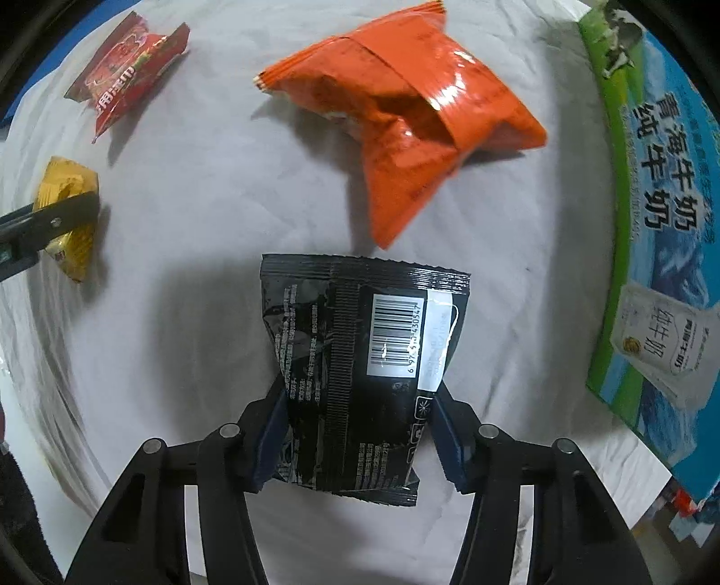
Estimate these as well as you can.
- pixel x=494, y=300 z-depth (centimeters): 12.0
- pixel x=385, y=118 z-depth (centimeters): 7.4
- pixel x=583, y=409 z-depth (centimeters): 13.2
